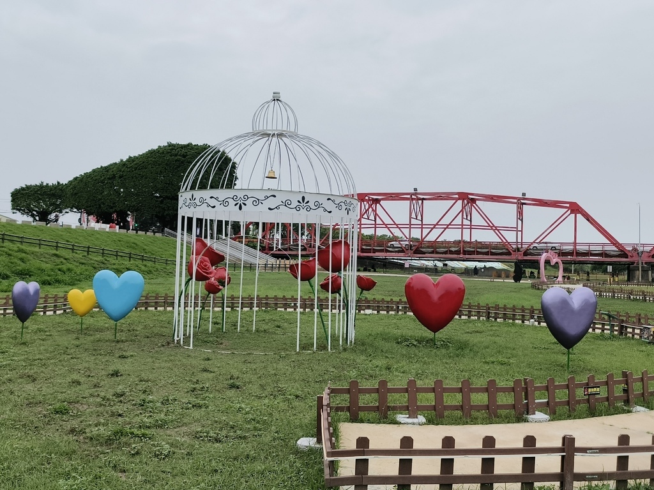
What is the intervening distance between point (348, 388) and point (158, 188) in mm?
60289

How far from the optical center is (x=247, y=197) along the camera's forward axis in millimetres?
13258

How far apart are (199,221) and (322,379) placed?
47512 millimetres

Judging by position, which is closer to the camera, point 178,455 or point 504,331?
point 178,455

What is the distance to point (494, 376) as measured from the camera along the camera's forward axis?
11.0 meters

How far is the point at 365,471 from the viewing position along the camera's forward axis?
521 centimetres

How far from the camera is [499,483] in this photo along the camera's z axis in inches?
221

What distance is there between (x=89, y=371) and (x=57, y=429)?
3.60 metres

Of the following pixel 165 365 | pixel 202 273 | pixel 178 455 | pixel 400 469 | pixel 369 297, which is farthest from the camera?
pixel 369 297

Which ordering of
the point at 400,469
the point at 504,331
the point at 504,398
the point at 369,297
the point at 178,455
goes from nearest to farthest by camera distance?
the point at 400,469, the point at 178,455, the point at 504,398, the point at 504,331, the point at 369,297

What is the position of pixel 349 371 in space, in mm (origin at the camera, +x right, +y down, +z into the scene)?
(447, 2485, 11406)

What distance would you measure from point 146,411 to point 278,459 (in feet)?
9.09

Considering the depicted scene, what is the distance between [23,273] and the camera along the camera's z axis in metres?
30.4

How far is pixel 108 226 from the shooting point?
2307 inches

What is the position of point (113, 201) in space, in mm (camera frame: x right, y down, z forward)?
(-25302, -5181, 68562)

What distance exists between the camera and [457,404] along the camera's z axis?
28.0 ft

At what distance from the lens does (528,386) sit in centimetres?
837

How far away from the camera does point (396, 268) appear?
230 feet

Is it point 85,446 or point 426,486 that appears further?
point 85,446

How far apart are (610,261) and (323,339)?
43.4 m

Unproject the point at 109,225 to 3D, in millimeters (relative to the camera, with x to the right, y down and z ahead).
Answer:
(-22222, -1991, 59156)

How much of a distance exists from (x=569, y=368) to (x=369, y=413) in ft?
18.7

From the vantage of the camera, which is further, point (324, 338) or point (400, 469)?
point (324, 338)
